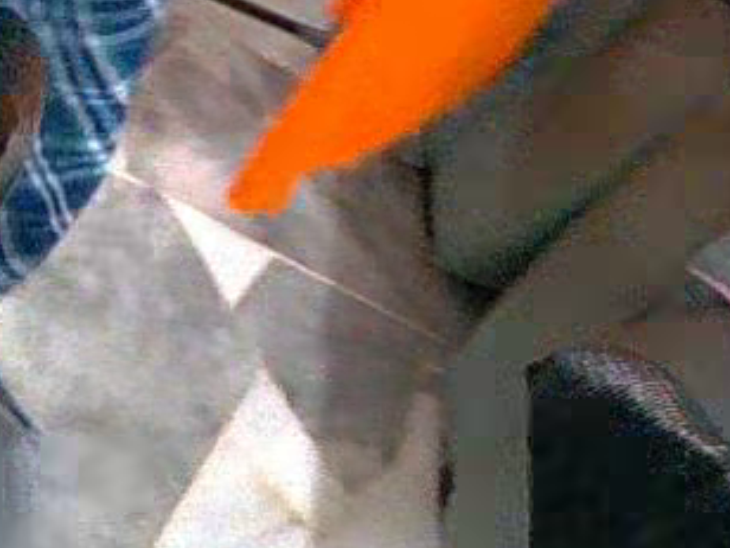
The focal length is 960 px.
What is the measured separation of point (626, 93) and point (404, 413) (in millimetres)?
357

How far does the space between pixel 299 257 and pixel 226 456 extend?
226mm

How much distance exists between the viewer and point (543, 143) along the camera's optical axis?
966 mm

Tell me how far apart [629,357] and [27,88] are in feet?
0.219

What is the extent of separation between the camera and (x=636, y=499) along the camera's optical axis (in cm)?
8.9

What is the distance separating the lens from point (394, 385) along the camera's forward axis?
0.925 m

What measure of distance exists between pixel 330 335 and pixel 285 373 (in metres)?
0.064

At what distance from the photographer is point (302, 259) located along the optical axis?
3.144 feet

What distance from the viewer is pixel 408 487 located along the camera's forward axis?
2.896 ft

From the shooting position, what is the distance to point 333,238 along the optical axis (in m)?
0.995

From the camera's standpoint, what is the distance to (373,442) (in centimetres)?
88.8

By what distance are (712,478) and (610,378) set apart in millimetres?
18

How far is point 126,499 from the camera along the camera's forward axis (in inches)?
30.34

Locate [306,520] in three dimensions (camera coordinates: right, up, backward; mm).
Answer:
(-52, -210, -832)

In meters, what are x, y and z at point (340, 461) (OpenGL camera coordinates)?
(-0.025, -0.165, -0.867)

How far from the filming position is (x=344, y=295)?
0.953m

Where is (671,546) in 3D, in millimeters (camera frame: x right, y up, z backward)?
(25, -22, -83)
